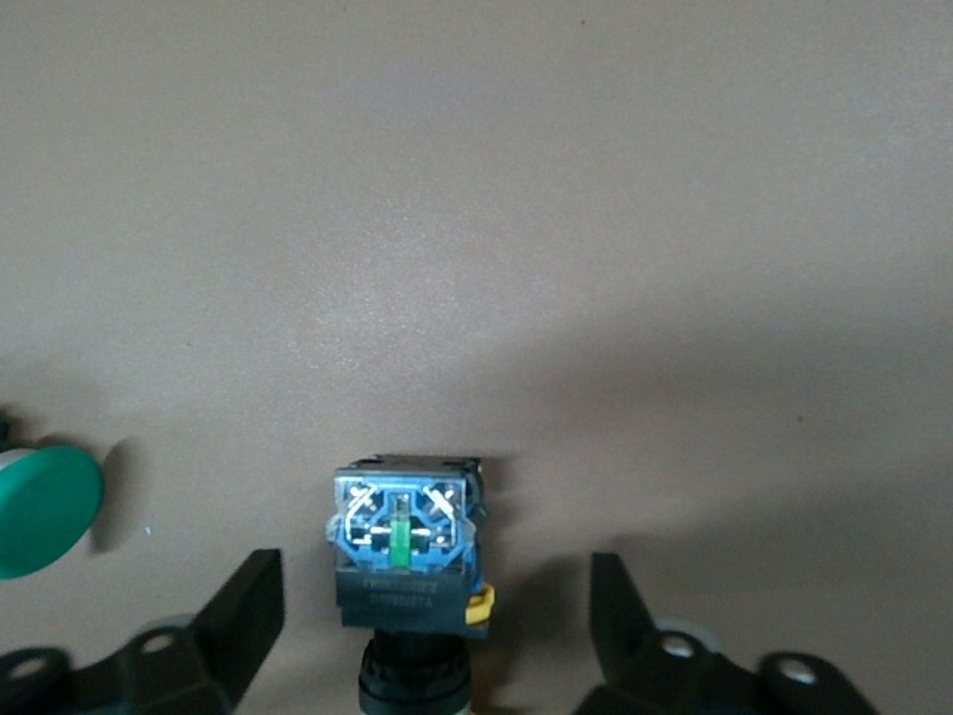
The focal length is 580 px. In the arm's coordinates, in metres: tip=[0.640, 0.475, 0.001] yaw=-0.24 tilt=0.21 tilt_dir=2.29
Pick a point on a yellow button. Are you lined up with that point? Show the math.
Yellow button: at (480, 605)
Spot straight below the gripper: (442, 569)
Error right in the picture ~ 0.014 m
Error up in the picture ~ -0.002 m
Picture right, in the arm's axes = (cos(yaw), sin(yaw)) = (cos(-0.24), sin(-0.24)) = (0.971, -0.238)
Picture up, in the arm's axes = (-sin(yaw), cos(yaw)) = (0.238, 0.971)
Move = error right * picture right + error up * picture up = 0.014 * (0.971, -0.238) + (-0.002) * (0.238, 0.971) = (0.013, -0.005) m
Target = tip + move = (0.640, 0.475) + (0.013, -0.005) = (0.653, 0.470) m
Length of the move = sqrt(0.013**2 + (-0.005)**2) = 0.014 m
Lined up (within 0.02 m)? 0.014 < 0.02, so yes
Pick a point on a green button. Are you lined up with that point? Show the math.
Green button: at (37, 516)
Spot straight below the gripper: (442, 569)
Error right in the picture ~ -0.112 m
Error up in the picture ~ 0.017 m
Picture right, in the arm's axes = (cos(yaw), sin(yaw)) = (cos(-0.24), sin(-0.24)) = (0.971, -0.238)
Picture up, in the arm's axes = (-sin(yaw), cos(yaw)) = (0.238, 0.971)
Move = error right * picture right + error up * picture up = -0.112 * (0.971, -0.238) + 0.017 * (0.238, 0.971) = (-0.105, 0.043) m
Target = tip + move = (0.640, 0.475) + (-0.105, 0.043) = (0.535, 0.518) m
Length of the move = sqrt((-0.105)**2 + 0.043**2) = 0.113 m
Lined up (within 0.02 m)? 0.113 >= 0.02, so no
